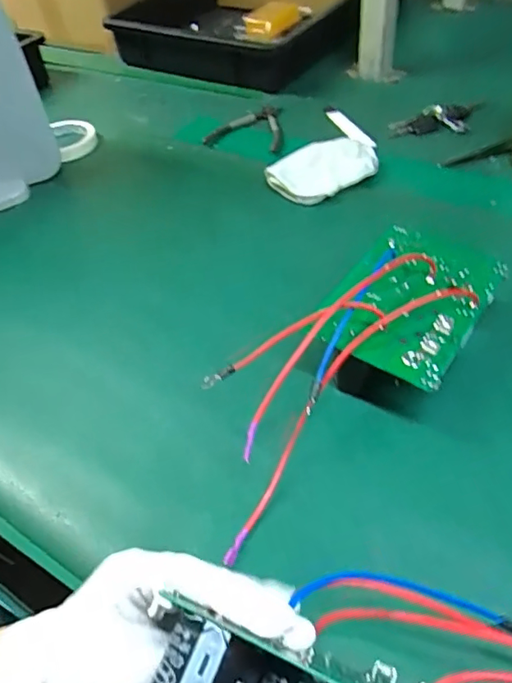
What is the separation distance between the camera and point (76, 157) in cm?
76.5

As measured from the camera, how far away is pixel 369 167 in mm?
643

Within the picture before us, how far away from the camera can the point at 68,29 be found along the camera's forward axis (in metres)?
1.03

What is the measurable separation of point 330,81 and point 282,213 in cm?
39.5

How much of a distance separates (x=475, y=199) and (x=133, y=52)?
652mm

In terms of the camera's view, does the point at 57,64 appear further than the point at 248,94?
Yes

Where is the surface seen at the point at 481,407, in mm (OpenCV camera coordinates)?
(179, 53, 424)

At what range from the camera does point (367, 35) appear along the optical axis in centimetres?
82.5

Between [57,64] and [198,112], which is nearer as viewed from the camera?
[198,112]

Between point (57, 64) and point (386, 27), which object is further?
point (57, 64)

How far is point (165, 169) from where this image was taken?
0.74 m

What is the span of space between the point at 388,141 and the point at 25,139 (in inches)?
19.06

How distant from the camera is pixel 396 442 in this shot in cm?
40.9

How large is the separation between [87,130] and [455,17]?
2.407ft

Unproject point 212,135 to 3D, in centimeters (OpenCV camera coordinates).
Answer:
(-6.2, -29.2, 75.2)

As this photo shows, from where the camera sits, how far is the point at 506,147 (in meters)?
0.68

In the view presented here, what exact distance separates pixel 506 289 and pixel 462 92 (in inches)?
19.55

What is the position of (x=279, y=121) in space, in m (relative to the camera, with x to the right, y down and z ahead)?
(0.035, -0.326, 0.790)

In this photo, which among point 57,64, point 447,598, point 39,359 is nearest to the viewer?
point 447,598

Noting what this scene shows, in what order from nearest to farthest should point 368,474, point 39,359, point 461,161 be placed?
1. point 368,474
2. point 39,359
3. point 461,161

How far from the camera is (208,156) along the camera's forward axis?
2.436ft

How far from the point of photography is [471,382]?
1.434 feet

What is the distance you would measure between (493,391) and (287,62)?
26.53 inches
